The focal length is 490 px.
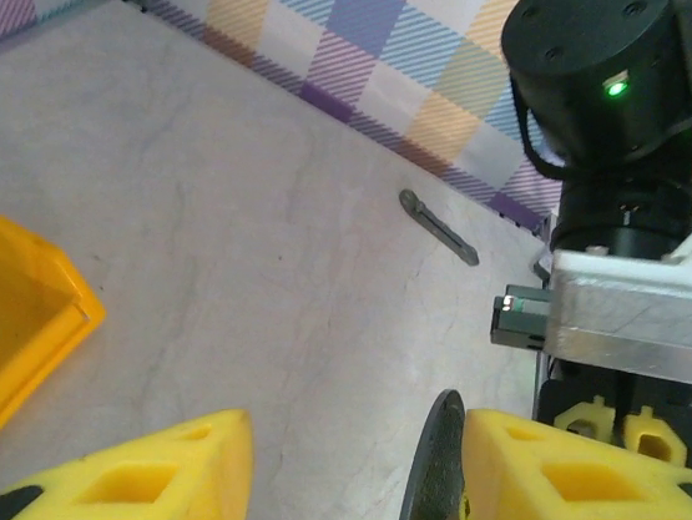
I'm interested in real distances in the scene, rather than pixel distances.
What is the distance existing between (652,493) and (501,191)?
758 mm

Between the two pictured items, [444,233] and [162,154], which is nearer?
[162,154]

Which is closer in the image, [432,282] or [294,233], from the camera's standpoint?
[294,233]

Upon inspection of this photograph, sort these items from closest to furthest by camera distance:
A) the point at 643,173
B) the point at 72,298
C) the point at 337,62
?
the point at 643,173 < the point at 72,298 < the point at 337,62

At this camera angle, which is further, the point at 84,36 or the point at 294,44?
the point at 294,44

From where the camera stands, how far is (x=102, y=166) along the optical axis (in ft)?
1.670

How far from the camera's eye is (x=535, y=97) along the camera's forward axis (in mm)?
182

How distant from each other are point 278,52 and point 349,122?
0.150 m

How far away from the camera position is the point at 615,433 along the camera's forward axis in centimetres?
17.8

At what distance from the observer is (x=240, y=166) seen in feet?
1.901

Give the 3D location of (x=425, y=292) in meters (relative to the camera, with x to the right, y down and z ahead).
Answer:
(0.094, 0.038, 0.576)

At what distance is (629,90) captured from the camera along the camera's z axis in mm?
167

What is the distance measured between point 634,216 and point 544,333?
0.214 ft

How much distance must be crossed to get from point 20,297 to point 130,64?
0.345 meters

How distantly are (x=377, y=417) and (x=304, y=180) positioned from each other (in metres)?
0.297

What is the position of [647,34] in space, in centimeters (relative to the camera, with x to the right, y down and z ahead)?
(9.9, -7.4, 15.6)

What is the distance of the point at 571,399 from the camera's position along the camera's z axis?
0.182 meters

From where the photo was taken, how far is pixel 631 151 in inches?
7.46

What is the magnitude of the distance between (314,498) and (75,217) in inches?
13.20

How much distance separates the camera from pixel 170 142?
1.839ft

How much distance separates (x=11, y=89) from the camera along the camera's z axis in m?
0.520

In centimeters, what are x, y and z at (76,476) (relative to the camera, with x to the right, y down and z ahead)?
(-3.7, 3.0, 6.7)

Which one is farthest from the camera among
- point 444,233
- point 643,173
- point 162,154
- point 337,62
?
point 337,62
